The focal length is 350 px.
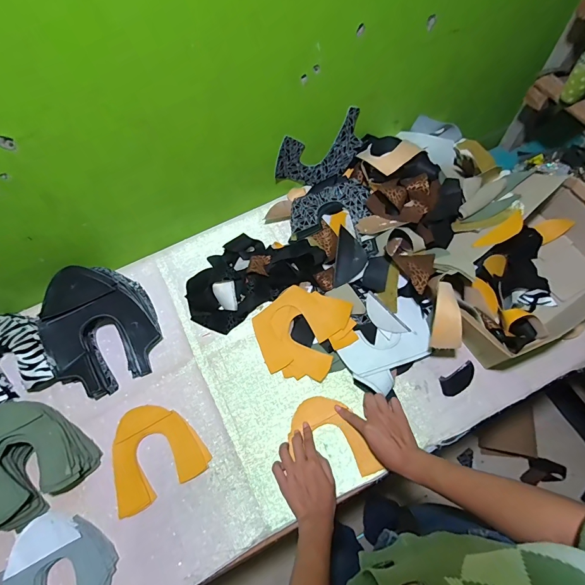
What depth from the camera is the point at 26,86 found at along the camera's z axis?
17.45 inches

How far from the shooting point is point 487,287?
602mm

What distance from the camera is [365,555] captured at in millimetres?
366

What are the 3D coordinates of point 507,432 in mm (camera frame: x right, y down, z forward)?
(762, 496, 1252)

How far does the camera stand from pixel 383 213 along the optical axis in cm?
73.9

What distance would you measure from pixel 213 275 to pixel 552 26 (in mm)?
925

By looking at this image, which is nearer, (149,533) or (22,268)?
(149,533)

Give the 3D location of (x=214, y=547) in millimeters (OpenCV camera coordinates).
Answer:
(-124, 404, 560)

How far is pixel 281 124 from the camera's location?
66.4 centimetres

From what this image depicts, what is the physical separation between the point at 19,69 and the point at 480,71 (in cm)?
88.8

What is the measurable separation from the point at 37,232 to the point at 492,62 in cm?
101.6

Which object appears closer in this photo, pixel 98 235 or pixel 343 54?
pixel 343 54

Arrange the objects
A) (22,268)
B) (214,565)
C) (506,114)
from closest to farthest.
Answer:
(214,565) → (22,268) → (506,114)

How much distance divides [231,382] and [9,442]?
1.194 feet

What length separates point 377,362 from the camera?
63.5 centimetres

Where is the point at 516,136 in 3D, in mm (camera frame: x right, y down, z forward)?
(635, -441, 1002)

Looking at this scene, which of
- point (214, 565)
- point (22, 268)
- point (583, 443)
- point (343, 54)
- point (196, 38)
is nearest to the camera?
point (196, 38)

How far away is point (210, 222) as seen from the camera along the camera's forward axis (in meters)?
0.804

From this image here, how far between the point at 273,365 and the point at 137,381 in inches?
10.42

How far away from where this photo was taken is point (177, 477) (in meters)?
0.607

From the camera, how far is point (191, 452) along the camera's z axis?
62.0cm

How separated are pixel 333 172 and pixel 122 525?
0.795 metres
